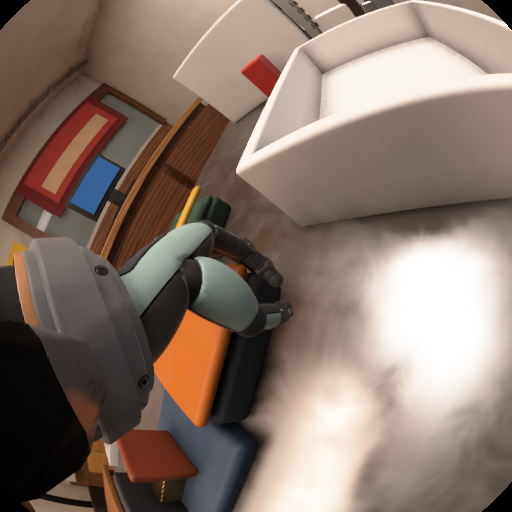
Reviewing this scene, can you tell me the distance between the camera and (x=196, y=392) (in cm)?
14.1

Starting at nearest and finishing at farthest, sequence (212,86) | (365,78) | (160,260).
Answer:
1. (160,260)
2. (365,78)
3. (212,86)

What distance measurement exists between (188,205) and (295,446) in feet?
1.055

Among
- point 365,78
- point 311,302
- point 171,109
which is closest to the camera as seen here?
point 311,302

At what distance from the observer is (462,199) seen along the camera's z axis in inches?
3.79

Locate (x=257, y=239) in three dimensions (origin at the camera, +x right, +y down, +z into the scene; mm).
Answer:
(2, -22, 272)

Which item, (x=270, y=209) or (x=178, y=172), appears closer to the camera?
(x=270, y=209)

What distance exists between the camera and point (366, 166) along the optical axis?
4.51 inches

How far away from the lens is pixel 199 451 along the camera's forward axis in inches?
5.79

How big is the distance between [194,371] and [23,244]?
276.5 centimetres

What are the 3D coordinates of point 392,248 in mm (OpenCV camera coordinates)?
(110, -6, 140)

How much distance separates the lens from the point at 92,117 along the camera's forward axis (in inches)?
64.43

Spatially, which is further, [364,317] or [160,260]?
[364,317]

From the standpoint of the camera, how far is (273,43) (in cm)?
32.7

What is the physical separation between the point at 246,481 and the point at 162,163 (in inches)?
76.08

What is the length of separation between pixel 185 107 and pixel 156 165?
1.473 metres

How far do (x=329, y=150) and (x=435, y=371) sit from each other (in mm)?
161

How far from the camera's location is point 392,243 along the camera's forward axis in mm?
142

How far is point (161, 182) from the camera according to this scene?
1451 millimetres

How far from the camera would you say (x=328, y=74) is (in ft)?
1.024

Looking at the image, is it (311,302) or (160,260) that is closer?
(160,260)

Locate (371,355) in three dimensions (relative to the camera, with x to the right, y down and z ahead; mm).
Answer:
(84, 72, 121)

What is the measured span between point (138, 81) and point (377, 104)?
3.289 m
